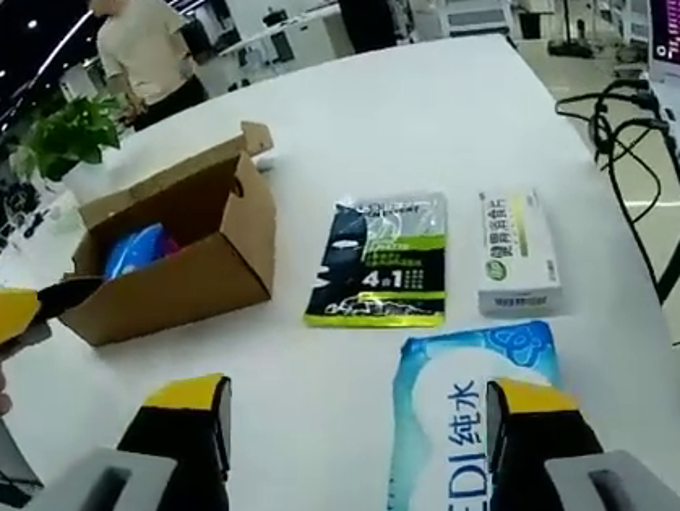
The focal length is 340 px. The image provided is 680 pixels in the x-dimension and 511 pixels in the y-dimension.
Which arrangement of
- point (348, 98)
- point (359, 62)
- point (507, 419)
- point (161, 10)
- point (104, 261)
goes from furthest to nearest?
point (161, 10) > point (359, 62) > point (348, 98) > point (104, 261) > point (507, 419)

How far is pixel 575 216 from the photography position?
0.269 metres

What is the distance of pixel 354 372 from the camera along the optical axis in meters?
0.248

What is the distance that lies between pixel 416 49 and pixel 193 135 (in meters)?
0.657

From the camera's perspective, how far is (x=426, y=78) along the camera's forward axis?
1.980 ft

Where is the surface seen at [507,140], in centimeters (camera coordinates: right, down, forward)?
(21.5, -14.5, 38.3)

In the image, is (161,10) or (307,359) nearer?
(307,359)

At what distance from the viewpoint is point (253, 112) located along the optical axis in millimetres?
783

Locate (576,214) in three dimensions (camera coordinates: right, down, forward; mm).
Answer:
(228, -35, 270)

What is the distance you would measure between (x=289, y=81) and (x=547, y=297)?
929 mm

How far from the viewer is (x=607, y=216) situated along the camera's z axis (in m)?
0.253

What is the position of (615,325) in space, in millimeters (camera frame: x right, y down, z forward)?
(205, 57, 190)

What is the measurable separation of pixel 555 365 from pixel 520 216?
14.8 centimetres

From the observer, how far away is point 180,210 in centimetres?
41.8

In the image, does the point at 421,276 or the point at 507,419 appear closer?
the point at 507,419

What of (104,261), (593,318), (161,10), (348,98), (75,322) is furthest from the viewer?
(161,10)

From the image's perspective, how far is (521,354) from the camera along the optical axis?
16.1cm

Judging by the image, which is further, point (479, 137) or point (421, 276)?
point (479, 137)

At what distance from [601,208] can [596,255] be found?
0.213 feet

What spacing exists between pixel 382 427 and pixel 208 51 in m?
6.262

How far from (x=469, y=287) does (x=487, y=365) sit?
0.115 metres

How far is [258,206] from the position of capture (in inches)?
14.44

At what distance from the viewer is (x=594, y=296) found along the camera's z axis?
0.214 meters
